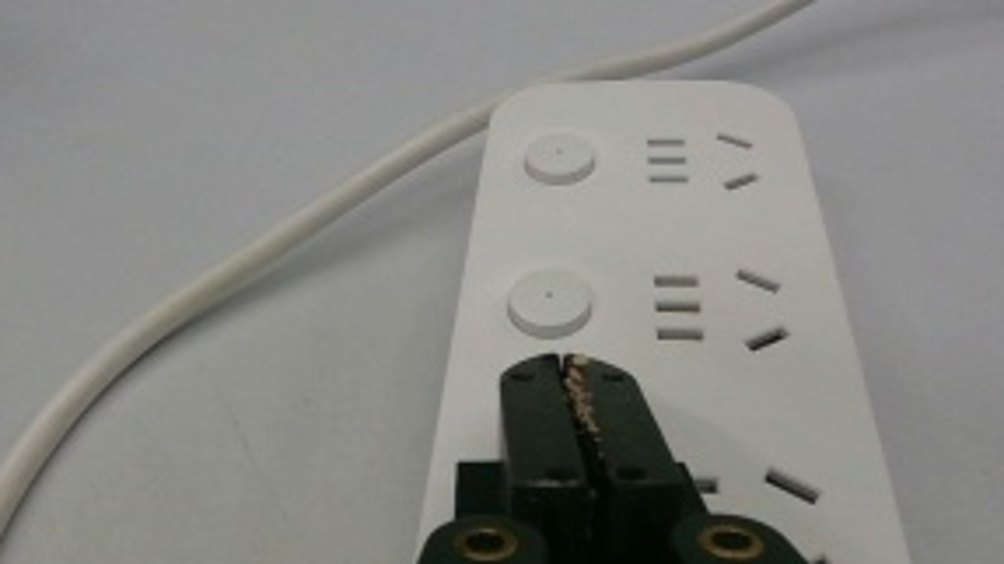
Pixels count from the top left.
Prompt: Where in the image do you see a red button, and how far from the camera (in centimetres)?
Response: no red button visible

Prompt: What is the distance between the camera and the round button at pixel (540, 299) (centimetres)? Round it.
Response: about 13cm

